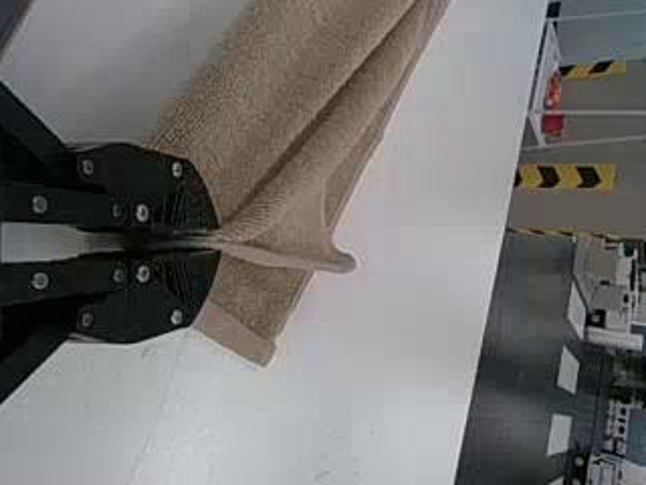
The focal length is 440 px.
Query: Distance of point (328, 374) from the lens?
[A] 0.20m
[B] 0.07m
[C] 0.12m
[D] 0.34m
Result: D
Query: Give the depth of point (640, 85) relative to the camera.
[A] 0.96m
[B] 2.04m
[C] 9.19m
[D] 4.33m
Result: B
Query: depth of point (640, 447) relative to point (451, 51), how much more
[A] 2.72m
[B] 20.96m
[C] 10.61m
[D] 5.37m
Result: C
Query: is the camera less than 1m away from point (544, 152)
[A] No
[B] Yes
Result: A
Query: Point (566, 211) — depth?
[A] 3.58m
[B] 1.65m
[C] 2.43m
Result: C
